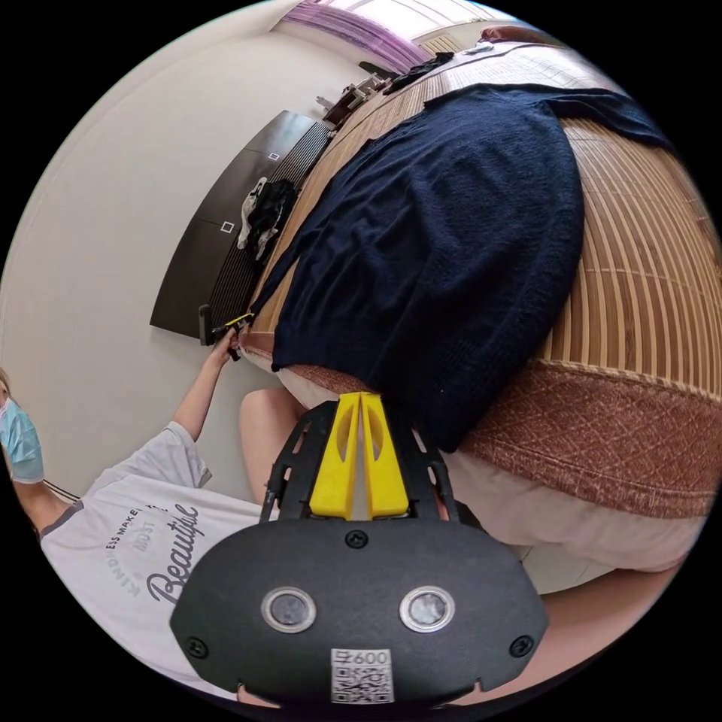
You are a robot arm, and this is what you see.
The camera depth at point (380, 497) is 6 centimeters.
Of point (244, 366) and point (268, 314), the camera is farther from point (244, 366).
The camera is separated from point (248, 370) by 137 centimeters.
Point (230, 377) is farther from the camera than point (299, 250) by 73 centimeters.
